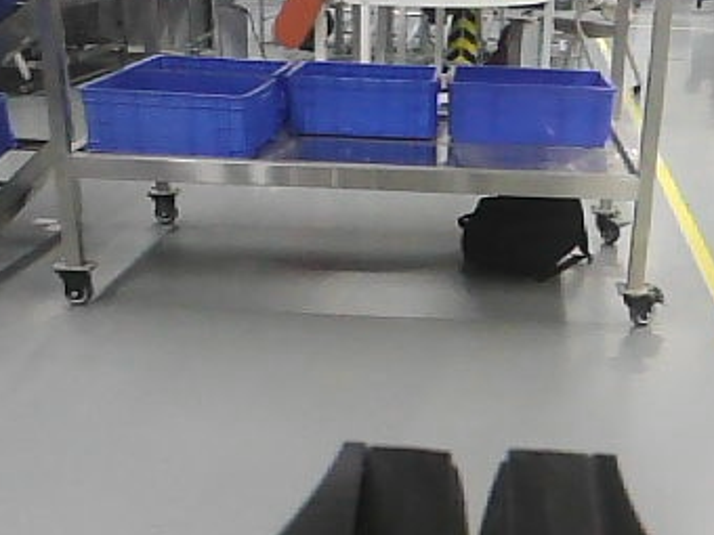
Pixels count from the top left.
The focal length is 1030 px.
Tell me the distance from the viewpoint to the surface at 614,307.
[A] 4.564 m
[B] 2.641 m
B
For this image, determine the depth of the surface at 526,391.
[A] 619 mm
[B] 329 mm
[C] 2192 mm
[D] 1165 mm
C
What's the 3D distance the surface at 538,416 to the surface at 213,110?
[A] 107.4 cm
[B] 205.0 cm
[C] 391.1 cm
A
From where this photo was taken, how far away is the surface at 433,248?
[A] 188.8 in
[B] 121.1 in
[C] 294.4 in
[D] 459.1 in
B
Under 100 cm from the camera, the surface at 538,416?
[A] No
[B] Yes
A
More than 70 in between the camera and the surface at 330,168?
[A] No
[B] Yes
B
